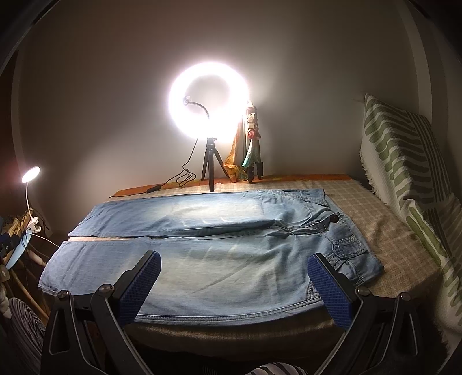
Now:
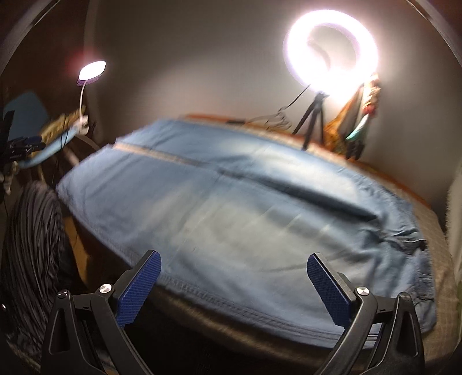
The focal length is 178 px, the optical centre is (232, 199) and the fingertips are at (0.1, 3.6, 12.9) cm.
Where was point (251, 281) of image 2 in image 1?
[189, 300]
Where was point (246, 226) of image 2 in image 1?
[177, 268]
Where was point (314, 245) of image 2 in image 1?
[226, 262]
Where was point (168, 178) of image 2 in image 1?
[118, 254]
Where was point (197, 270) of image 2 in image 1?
[155, 304]
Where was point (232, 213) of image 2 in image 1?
[165, 264]
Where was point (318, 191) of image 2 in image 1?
[222, 223]
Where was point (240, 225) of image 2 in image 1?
[173, 269]
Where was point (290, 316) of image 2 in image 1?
[222, 312]
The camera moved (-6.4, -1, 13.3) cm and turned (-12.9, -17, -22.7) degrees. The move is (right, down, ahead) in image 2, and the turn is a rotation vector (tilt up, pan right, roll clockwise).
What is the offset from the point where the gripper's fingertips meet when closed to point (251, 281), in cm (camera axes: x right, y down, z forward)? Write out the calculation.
In image 1: (189, 300)
Lens distortion: too large to triangulate
Depth ≈ 20.0 cm
Right of the camera ≈ 2.3 cm
Down from the camera ≈ 10.0 cm
Offset = (right, down, depth) - fingertips = (2.3, 10.0, 20.0) - (0.1, 3.6, 12.9) = (2.2, 6.4, 7.1) cm
Is that point where the fingertips would close? no
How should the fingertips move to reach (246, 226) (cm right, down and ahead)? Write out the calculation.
In image 1: (177, 268)
Lens distortion: too large to triangulate
Depth ≈ 26.8 cm
Right of the camera = (x - centre x) · depth / focal length = (246 - 232) · 26.8 / 178 = 2.1 cm
Down from the camera = (y - centre y) · depth / focal length = (226 - 199) · 26.8 / 178 = 4.1 cm
Offset = (right, down, depth) - fingertips = (2.1, 4.1, 26.8) - (0.1, 3.6, 12.9) = (2.0, 0.5, 13.9) cm
Is that point where the fingertips would close? no
